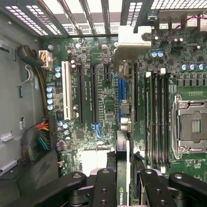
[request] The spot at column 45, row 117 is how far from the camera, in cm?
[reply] roughly 25 cm
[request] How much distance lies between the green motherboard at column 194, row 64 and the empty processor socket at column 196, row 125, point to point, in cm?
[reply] roughly 9 cm
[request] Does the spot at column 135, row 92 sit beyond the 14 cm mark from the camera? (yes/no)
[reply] yes
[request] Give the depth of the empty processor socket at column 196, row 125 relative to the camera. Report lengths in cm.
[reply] roughly 25 cm
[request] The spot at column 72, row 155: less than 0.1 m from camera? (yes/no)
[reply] no
